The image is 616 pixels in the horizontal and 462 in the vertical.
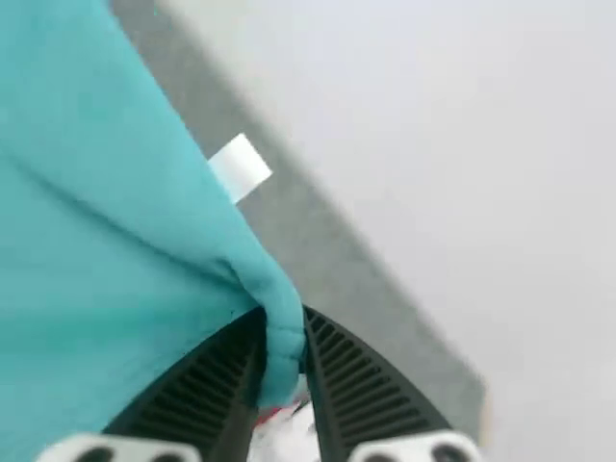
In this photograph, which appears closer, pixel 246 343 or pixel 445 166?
pixel 246 343

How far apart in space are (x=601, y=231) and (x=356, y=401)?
45.4cm

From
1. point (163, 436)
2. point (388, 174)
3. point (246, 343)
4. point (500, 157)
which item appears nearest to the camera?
point (163, 436)

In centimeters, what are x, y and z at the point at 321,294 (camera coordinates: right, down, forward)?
(0.4, 6.8, 47.2)

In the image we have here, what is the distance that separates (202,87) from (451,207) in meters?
0.30

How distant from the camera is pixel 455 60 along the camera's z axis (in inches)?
16.59

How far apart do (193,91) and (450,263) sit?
1.171 ft

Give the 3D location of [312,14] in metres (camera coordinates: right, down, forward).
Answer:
(-0.006, -0.228, 0.459)

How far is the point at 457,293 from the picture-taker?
0.56 m

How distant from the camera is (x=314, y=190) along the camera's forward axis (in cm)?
51.8

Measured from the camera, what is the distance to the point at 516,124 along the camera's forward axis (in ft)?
1.40

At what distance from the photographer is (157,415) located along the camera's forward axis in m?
0.08

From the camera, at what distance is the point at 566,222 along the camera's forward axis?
45.7 centimetres

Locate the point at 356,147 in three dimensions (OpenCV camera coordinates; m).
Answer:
(0.046, -0.100, 0.516)

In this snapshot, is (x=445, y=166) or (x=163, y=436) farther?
(x=445, y=166)

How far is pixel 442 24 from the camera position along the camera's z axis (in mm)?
411

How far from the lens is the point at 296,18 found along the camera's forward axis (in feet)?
1.54

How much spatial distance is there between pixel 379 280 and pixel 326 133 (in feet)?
0.64

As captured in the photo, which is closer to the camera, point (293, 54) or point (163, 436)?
point (163, 436)

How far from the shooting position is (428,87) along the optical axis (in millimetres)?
445

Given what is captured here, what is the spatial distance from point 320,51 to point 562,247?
1.113 ft

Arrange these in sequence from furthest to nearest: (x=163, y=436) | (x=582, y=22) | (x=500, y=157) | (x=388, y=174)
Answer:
(x=388, y=174), (x=500, y=157), (x=582, y=22), (x=163, y=436)

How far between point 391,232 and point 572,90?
0.25 m
